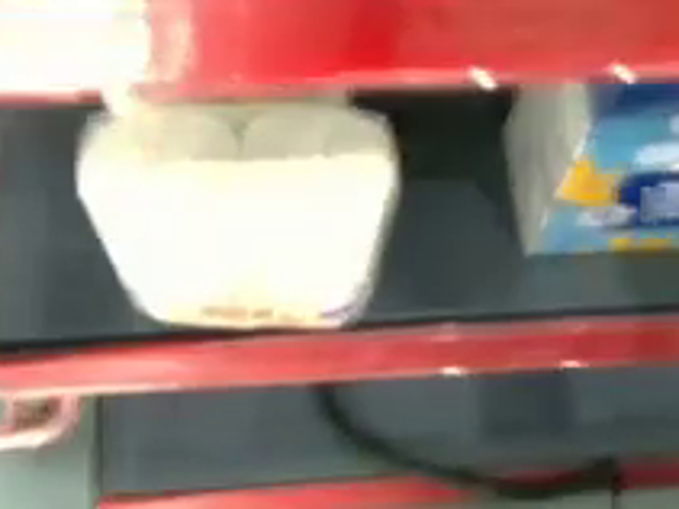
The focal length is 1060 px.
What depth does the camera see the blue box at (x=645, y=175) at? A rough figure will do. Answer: ~62 cm
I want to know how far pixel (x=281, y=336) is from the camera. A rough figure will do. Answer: ~70 cm
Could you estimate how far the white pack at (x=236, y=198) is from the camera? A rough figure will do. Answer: ~59 cm
